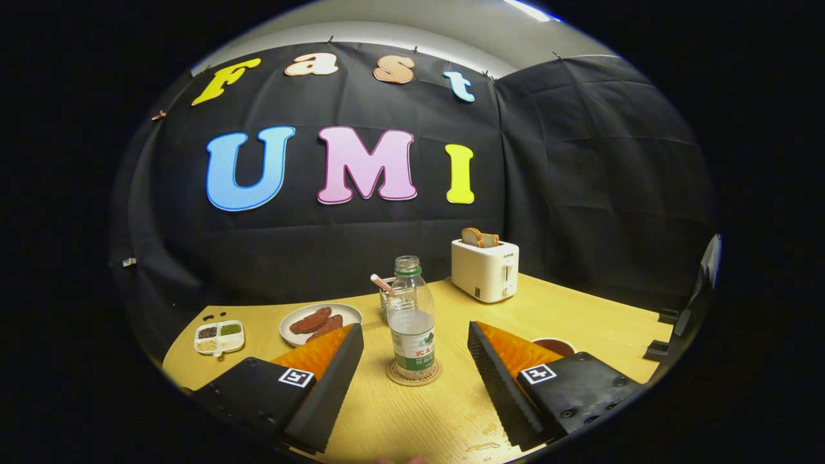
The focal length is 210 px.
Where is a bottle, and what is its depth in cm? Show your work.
Position in the image: (410, 316)
Opposite edges: (387, 317), (434, 317)
Apparent span = 434 - 387 = 47 px
True span ≈ 5.4 cm
Distance = focal length × true span / apparent span = 210 × 5.4 / 47 = 24.1 cm
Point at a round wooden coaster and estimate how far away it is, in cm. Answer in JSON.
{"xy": [402, 381], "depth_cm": 23.9}
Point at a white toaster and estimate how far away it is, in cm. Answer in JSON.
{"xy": [485, 266], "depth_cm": 49.6}
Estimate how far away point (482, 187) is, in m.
0.910
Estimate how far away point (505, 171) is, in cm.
99.5
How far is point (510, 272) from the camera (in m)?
0.502
